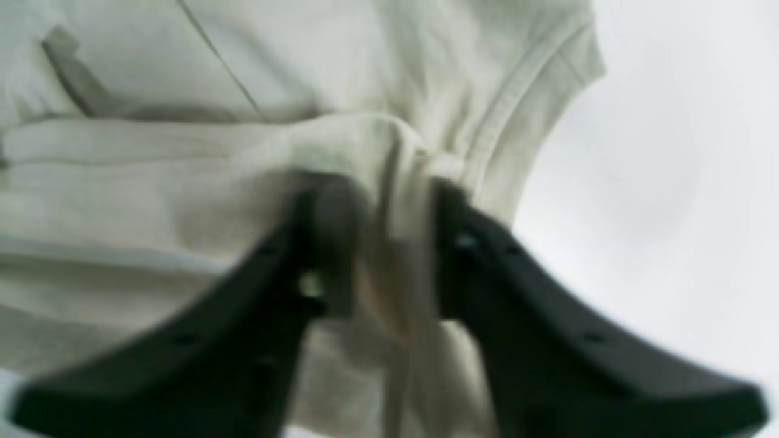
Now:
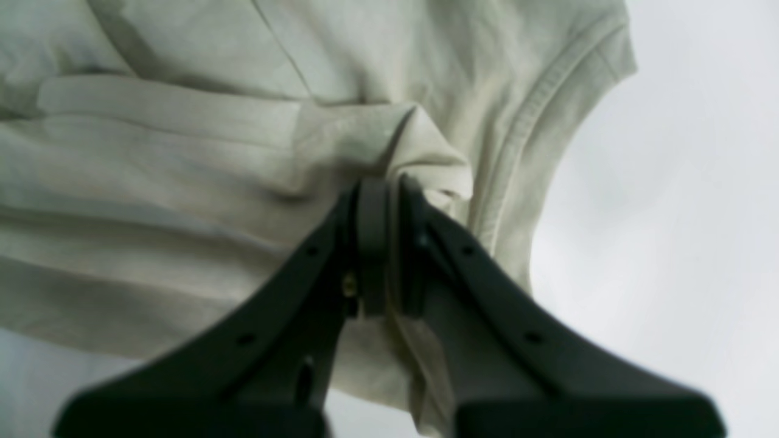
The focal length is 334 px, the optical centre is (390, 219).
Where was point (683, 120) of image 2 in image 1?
[671, 119]
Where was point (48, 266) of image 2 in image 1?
[19, 311]
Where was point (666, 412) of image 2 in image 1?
on the gripper
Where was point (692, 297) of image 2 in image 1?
[696, 311]
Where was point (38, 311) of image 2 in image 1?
[13, 354]
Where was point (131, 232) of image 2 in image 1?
[93, 273]
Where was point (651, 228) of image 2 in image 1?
[643, 238]
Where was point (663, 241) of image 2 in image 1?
[658, 252]
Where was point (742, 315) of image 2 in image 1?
[756, 328]
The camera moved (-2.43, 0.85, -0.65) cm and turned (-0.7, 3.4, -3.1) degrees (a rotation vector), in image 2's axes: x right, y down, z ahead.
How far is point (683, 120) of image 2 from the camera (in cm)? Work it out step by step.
Same point in image 1: (671, 119)
Lens distortion: small
With the camera's turn undone = (671, 119) rotated by (0.7, -3.4, 3.1) degrees = (644, 133)
Disparity in x = 644 - 683 = -39 px
Pixels from centre = 644 - 390 = 254 px
Depth = (focal length * move right - pixels from centre * move ahead) / disparity = (334 * (-2.43) - 254 * (-0.65)) / (-39) = (-811.62 - (-165.1)) / (-39) = -646.52 / (-39) = 16.6 cm
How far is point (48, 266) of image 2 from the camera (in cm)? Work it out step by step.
Same point in image 1: (19, 311)
Lens distortion: too large to triangulate
Depth ≈ 12.7 cm
